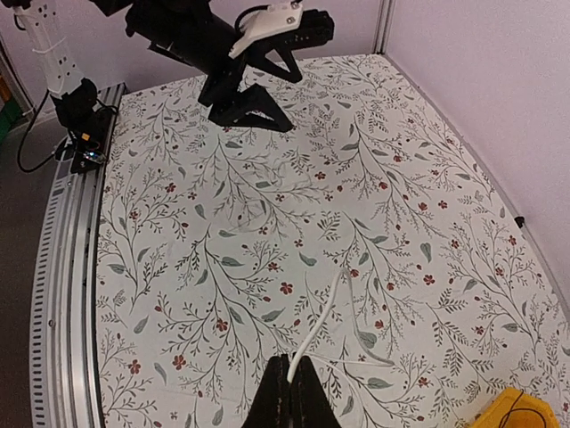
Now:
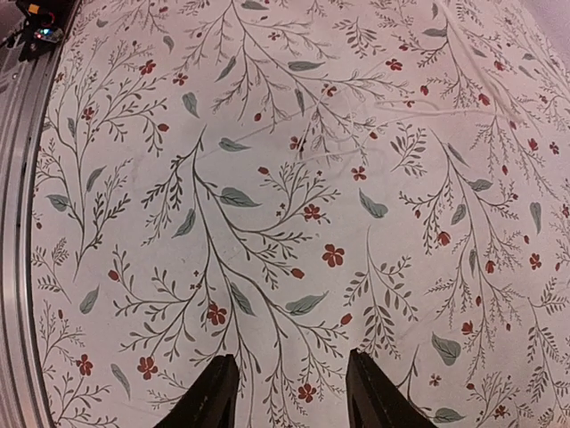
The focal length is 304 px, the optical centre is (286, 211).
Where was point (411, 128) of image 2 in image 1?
[330, 213]
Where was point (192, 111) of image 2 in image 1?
[201, 215]
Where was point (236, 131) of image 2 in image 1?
[228, 226]
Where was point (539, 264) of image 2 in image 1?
[432, 281]
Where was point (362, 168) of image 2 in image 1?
[300, 240]
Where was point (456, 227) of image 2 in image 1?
[362, 266]
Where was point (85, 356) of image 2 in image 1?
[135, 360]
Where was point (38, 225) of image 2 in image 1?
[102, 282]
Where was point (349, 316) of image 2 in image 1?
[298, 320]
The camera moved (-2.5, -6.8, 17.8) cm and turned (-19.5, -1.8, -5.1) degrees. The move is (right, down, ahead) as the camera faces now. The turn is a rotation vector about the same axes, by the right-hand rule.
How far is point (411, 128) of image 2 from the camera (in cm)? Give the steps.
Match in image 1: (330, 213)
Lens distortion: too large to triangulate
Estimated depth ≈ 24.7 cm
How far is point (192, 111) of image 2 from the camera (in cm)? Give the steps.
Match in image 1: (201, 215)
Lens distortion: too large to triangulate
Estimated depth ≈ 25.0 cm
